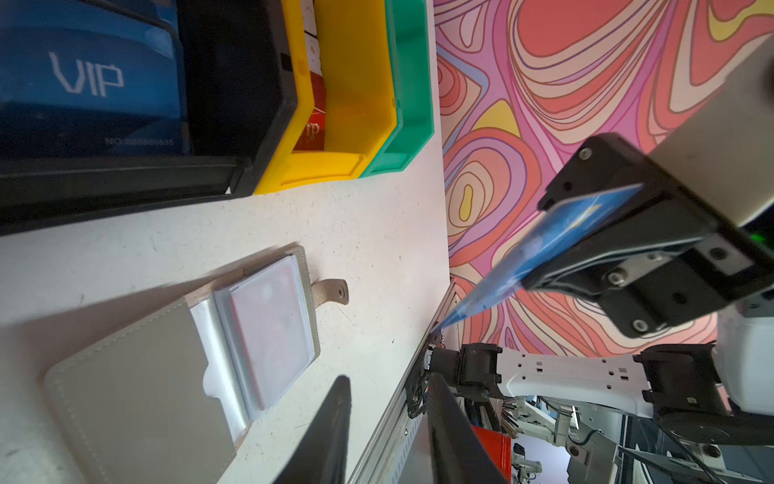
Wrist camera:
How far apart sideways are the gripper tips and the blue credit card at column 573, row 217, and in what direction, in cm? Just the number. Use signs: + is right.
6.2
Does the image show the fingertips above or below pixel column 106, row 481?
above
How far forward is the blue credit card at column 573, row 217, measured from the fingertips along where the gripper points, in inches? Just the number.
0.8
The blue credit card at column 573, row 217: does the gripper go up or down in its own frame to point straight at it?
up
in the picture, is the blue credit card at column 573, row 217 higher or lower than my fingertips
higher
